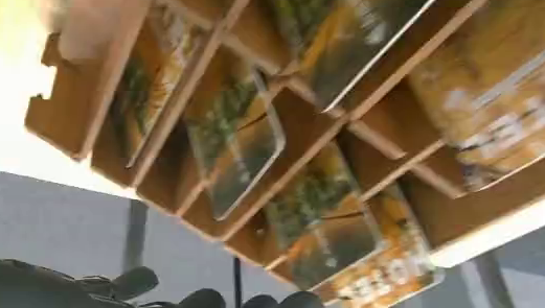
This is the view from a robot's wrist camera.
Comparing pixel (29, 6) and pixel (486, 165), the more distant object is pixel (29, 6).
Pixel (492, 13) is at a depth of 142 mm.
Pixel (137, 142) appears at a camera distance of 208 mm.
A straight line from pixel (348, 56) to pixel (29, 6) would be 187 mm long.
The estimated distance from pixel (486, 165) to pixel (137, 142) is 143 mm.
